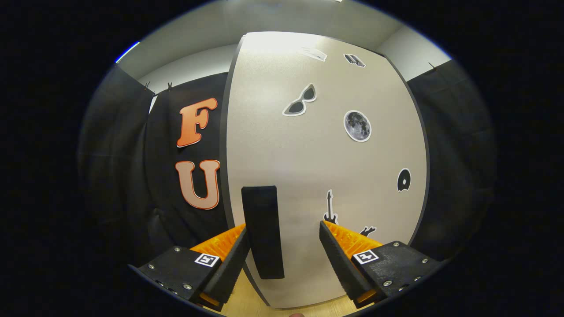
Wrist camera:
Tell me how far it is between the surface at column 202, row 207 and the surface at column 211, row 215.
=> about 6.6 centimetres
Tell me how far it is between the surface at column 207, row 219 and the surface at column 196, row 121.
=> about 62.3 centimetres
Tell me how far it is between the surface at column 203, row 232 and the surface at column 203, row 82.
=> about 108.1 centimetres
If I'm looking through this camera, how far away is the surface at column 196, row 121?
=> about 66.1 centimetres
